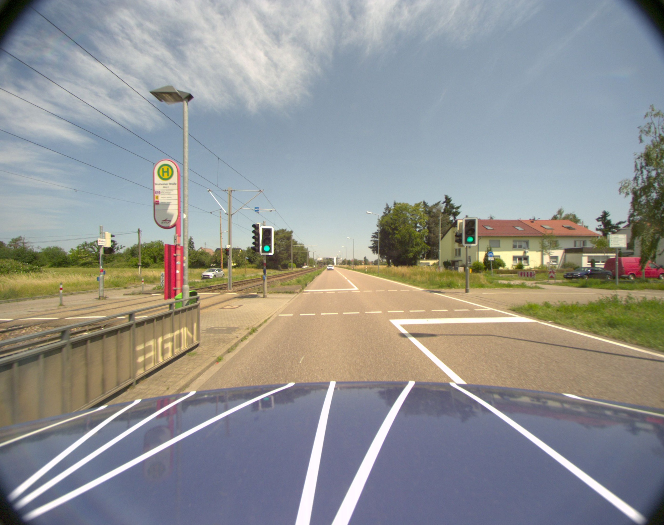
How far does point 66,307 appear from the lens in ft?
33.7

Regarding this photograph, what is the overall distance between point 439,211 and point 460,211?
287 inches

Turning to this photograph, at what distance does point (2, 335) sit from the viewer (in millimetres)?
6358

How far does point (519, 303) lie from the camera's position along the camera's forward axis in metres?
9.23

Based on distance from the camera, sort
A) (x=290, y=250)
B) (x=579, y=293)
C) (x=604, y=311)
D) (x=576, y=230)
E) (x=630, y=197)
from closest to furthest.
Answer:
(x=604, y=311), (x=579, y=293), (x=630, y=197), (x=576, y=230), (x=290, y=250)

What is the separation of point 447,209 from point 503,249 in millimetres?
31156

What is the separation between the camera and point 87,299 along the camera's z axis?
1353 centimetres

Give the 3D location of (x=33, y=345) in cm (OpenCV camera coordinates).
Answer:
(-722, 192, 561)

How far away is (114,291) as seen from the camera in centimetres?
1789

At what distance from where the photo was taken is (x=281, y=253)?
7714 cm

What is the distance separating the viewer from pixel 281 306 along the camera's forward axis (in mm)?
9892

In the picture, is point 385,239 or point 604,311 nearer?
point 604,311

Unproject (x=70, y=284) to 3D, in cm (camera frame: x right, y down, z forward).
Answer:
(-1961, 143, 1737)

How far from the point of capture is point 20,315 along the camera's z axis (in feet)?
28.4

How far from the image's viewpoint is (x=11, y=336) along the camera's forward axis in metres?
6.15

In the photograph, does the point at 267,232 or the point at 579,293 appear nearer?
the point at 267,232

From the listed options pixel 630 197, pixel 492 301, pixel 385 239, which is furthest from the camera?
pixel 385 239

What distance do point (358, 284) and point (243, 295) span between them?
30.6 feet

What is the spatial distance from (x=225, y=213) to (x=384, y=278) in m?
17.1

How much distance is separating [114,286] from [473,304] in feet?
85.1

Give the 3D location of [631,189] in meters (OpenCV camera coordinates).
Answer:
(21.32, -5.39, 16.70)

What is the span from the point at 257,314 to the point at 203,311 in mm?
2496
